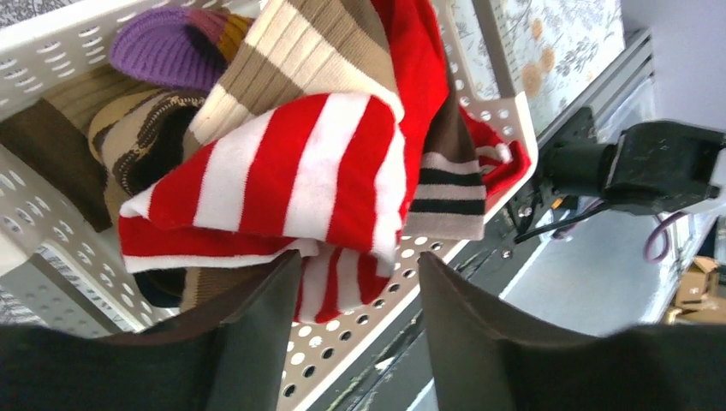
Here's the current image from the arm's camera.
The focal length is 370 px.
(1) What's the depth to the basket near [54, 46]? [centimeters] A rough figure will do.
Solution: 14 cm.
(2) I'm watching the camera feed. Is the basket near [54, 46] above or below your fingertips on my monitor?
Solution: Above.
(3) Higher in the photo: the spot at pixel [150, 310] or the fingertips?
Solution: The fingertips.
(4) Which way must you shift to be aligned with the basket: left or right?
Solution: Left.
